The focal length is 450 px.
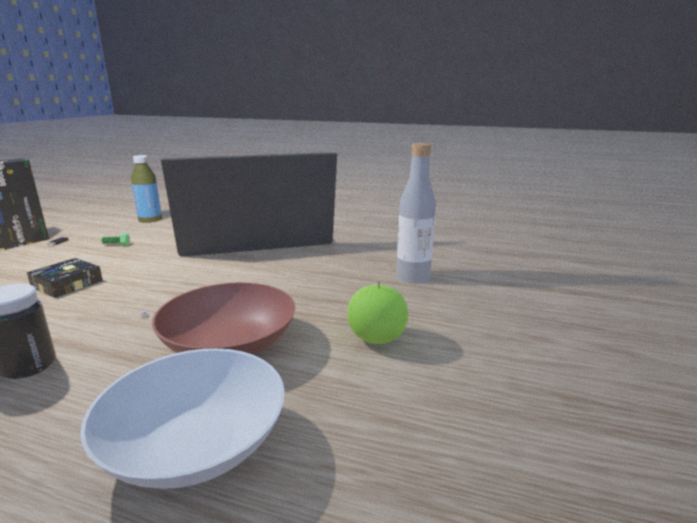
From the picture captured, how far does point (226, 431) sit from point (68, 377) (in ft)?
0.744

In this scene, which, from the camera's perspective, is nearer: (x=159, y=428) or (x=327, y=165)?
(x=159, y=428)

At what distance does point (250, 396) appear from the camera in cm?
46.5

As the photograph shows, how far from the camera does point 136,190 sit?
1067mm

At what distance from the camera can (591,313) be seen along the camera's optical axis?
676mm

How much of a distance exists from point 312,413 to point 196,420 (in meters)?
0.117

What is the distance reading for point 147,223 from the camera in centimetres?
109.2

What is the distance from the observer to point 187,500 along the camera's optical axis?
0.369 meters

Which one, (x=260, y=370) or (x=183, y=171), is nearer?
(x=260, y=370)

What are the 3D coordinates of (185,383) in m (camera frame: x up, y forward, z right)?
(-0.130, 0.478, -0.175)

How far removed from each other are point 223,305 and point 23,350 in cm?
23.7

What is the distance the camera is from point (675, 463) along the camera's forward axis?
1.341 feet

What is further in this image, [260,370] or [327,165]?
[327,165]

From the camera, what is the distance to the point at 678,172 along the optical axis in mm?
1776

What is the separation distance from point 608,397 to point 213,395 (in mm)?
432

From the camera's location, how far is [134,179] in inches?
41.64

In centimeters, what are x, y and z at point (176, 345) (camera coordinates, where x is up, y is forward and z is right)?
(-9.4, 50.2, -19.3)
